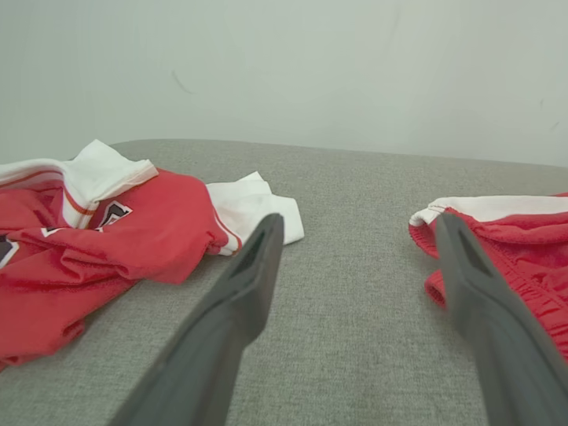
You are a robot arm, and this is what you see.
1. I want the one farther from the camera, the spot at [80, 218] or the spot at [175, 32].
The spot at [175, 32] lies farther out.
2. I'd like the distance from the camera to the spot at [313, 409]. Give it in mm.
Depth: 174 millimeters.
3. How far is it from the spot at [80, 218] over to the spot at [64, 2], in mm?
About 439 millimeters.
